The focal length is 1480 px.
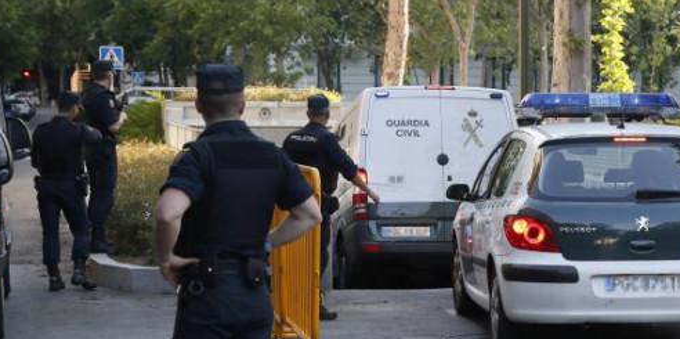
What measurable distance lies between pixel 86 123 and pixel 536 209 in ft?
20.4

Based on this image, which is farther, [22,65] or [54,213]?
[22,65]

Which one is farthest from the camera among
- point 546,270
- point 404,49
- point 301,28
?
point 301,28

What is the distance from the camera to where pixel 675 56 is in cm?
7311

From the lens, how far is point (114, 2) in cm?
6107

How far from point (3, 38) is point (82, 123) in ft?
156

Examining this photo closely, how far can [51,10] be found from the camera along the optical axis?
74514mm

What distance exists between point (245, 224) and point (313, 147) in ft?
18.7

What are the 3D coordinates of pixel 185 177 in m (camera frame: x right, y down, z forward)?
(-0.56, 0.03, 5.38)

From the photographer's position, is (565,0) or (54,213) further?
(565,0)

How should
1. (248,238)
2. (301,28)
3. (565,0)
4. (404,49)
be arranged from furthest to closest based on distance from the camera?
(301,28) > (404,49) > (565,0) > (248,238)

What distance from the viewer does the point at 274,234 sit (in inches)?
228

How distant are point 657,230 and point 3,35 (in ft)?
172

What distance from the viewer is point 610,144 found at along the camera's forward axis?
9183 mm

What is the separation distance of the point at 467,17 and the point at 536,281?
175 feet

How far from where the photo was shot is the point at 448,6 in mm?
59813

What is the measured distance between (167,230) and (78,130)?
25.4ft

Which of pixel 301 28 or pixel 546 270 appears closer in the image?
pixel 546 270

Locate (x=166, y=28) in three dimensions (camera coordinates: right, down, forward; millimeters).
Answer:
(-6799, -5532, 58266)

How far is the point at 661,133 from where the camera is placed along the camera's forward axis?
934cm

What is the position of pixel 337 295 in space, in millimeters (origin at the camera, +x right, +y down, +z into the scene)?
(-17, 1085, 12794)

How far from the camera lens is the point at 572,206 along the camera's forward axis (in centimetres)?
893

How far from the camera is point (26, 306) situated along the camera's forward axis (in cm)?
1224
